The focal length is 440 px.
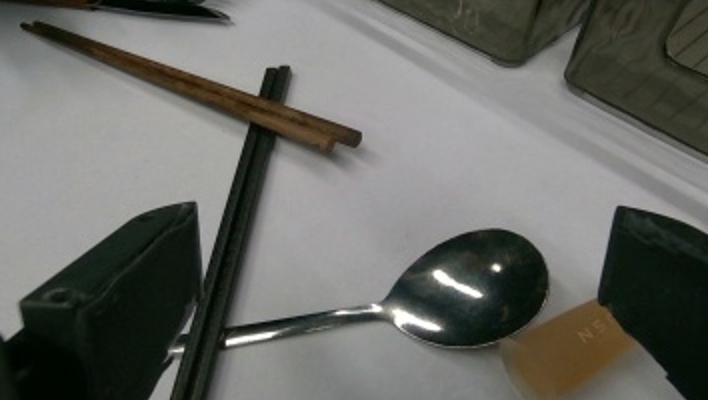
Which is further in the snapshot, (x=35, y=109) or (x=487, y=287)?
(x=35, y=109)

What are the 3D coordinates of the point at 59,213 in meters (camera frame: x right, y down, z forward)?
(-0.126, 0.005, 0.184)

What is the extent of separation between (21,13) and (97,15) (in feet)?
0.193

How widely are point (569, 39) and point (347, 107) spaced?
12.9 cm

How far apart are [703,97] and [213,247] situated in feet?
0.634

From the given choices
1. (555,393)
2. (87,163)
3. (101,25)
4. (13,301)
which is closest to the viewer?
(555,393)

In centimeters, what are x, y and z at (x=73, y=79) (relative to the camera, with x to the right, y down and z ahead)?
(-16.1, -6.9, 24.5)

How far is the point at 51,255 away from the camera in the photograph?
17.1 cm

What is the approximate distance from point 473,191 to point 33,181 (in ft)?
0.642

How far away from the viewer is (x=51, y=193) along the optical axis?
192 millimetres

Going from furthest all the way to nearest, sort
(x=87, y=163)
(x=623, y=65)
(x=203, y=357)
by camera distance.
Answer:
1. (x=87, y=163)
2. (x=623, y=65)
3. (x=203, y=357)

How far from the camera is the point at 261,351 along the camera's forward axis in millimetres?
141

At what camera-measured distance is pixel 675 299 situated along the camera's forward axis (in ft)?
0.229

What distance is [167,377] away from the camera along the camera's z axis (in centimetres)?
13.7

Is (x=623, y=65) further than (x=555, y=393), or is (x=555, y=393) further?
(x=623, y=65)

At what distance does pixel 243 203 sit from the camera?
17.4 centimetres

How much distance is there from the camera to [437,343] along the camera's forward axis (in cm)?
13.5

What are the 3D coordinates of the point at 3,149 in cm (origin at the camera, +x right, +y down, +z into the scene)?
(-17.3, -2.5, 21.3)

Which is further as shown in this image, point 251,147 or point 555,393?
point 251,147

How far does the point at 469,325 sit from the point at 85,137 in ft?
0.653

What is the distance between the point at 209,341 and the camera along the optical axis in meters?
0.141

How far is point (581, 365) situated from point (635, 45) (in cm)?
13.0

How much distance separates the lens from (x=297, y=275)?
0.157 m
